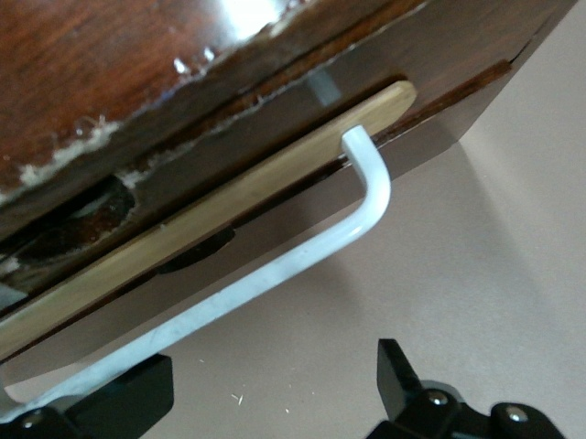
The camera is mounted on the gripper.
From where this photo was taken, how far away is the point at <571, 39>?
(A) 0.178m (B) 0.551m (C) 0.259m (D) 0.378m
C
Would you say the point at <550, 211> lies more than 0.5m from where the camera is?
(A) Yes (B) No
B
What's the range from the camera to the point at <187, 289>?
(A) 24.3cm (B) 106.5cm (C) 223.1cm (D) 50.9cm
A
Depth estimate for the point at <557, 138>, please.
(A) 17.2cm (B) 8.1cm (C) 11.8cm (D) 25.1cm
D
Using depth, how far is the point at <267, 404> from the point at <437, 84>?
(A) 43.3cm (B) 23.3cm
B
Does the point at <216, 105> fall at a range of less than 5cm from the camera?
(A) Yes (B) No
B
